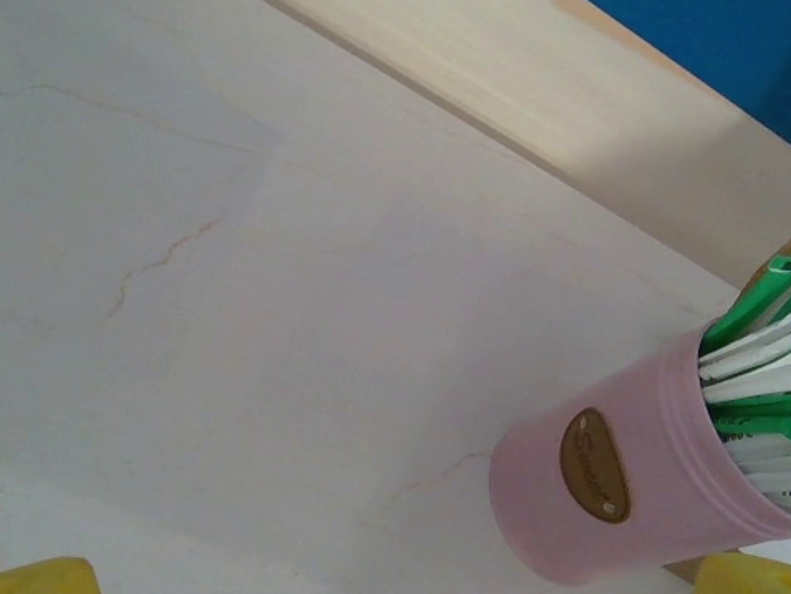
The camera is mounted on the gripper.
What's the straight distance from the pink cup seen at [652, 491] over to the small brown oval label seen at [592, 472]? 0.03 m.
what length is the small brown oval label seen at [592, 472] 0.05 m.
